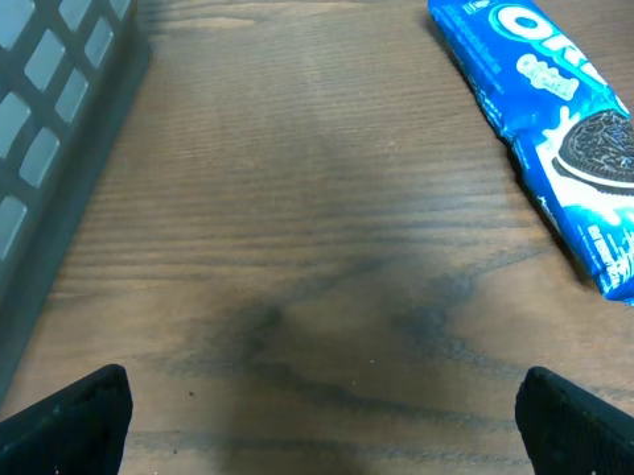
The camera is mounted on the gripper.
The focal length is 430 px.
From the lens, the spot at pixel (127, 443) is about 187 mm away.
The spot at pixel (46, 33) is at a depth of 181 mm.
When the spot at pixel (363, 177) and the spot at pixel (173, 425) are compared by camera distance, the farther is the spot at pixel (363, 177).
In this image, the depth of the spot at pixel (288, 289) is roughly 206 mm.
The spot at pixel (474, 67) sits 225 mm from the camera.
